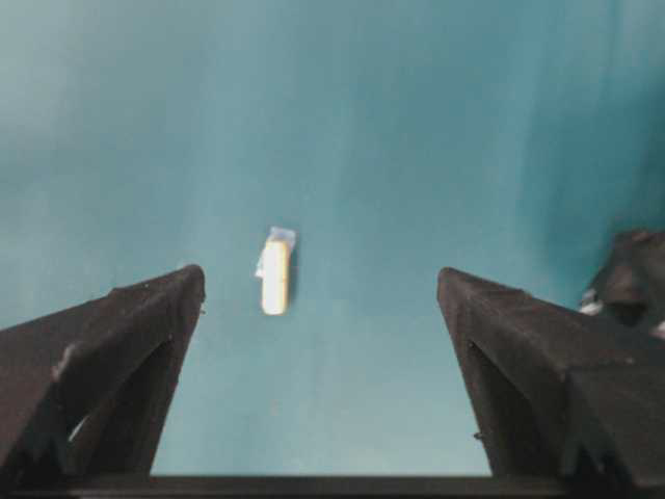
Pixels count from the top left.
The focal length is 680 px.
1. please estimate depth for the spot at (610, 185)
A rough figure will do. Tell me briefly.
24 cm.
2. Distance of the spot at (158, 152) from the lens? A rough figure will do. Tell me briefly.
Estimated at 23 cm.
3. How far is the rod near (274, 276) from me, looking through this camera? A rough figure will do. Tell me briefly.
23 cm.
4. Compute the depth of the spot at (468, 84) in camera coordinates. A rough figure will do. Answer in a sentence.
The depth is 23 cm.
